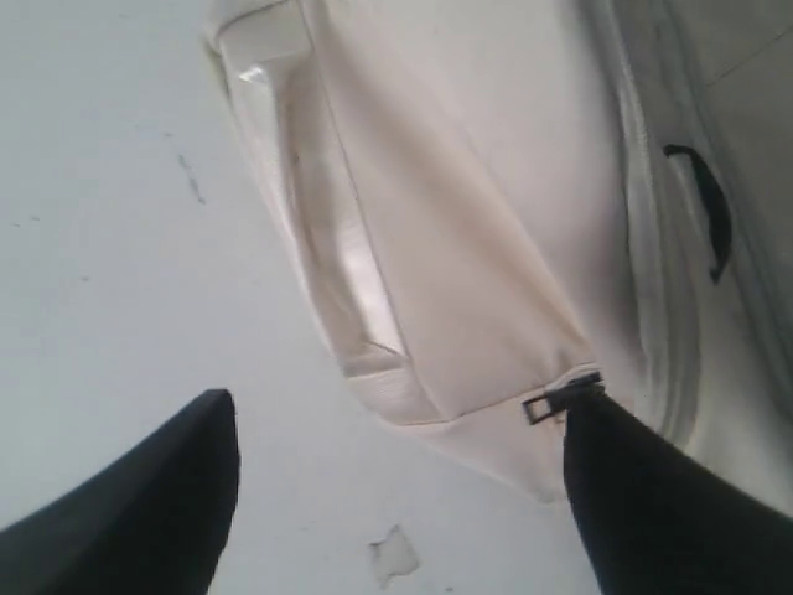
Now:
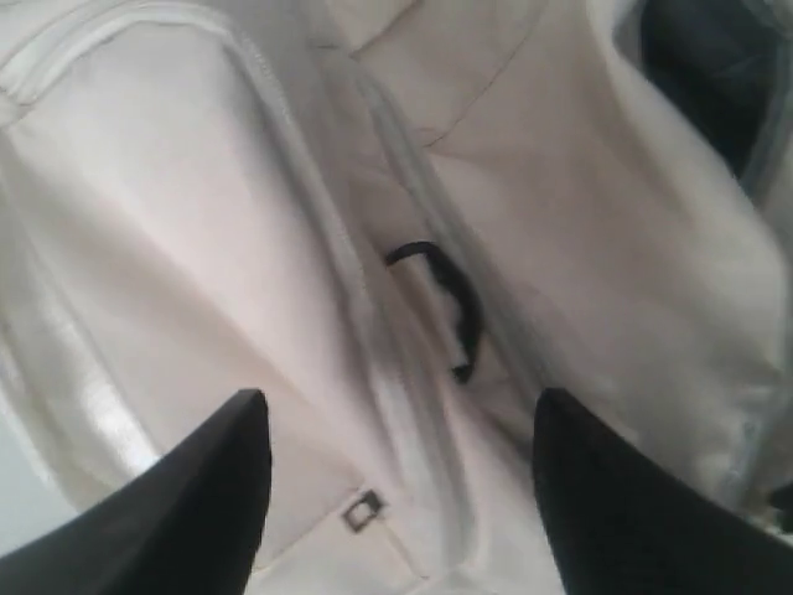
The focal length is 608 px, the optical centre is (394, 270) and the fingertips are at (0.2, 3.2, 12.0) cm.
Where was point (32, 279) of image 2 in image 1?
[321, 125]
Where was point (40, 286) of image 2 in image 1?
[325, 131]
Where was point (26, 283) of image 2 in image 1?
[316, 130]
